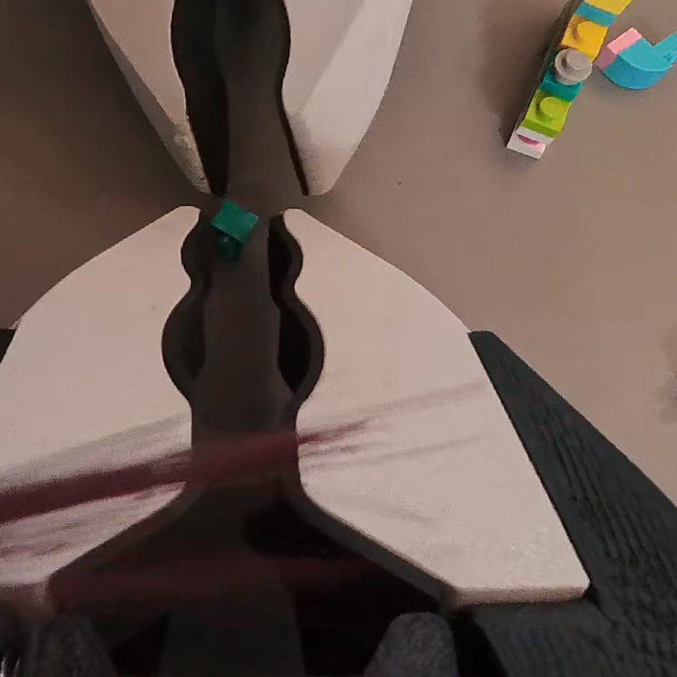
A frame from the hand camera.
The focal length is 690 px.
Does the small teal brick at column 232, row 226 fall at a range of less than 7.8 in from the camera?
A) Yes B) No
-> A
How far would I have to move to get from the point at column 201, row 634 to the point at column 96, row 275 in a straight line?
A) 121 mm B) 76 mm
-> B
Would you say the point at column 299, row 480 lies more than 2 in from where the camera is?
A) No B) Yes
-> B
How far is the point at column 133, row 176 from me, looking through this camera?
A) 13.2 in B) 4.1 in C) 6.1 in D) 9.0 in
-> C
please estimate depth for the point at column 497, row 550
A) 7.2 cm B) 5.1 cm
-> A
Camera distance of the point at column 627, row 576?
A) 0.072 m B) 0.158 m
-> A
